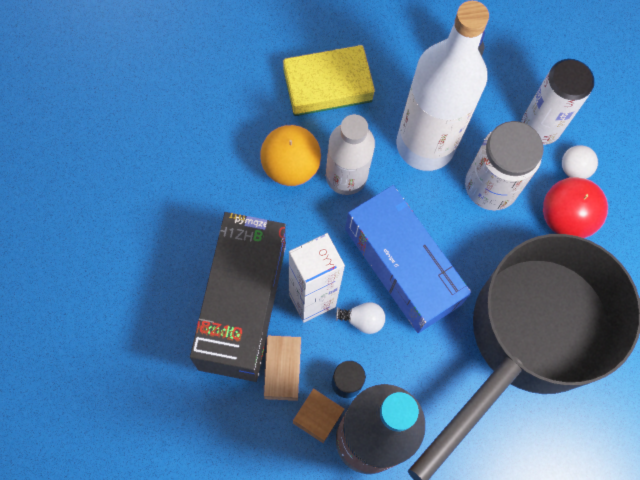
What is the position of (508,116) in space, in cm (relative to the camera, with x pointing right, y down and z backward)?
(24.3, -16.0, -112.9)

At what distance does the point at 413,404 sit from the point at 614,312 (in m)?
0.413

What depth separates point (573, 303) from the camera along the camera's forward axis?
1.053 metres

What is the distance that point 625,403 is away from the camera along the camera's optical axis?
1023mm

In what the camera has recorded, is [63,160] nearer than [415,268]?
No

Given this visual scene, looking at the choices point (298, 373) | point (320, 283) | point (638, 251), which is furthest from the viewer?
point (638, 251)

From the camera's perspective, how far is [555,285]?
1.059m

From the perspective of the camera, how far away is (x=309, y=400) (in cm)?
97.2

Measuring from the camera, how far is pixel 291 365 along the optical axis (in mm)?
994

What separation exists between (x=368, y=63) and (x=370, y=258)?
0.274 meters

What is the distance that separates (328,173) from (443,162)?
14.7 centimetres

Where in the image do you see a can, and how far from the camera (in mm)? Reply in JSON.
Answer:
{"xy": [559, 98], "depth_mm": 999}

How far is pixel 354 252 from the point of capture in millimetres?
1067

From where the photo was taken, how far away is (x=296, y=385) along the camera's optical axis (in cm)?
98.8

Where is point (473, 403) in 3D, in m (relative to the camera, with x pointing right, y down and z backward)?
(0.160, 0.171, -0.912)

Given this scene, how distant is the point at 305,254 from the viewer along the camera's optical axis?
87.2cm

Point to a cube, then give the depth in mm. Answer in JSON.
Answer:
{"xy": [318, 415], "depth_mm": 967}

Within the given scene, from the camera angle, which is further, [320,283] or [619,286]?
[619,286]

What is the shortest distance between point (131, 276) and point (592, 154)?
0.581 metres
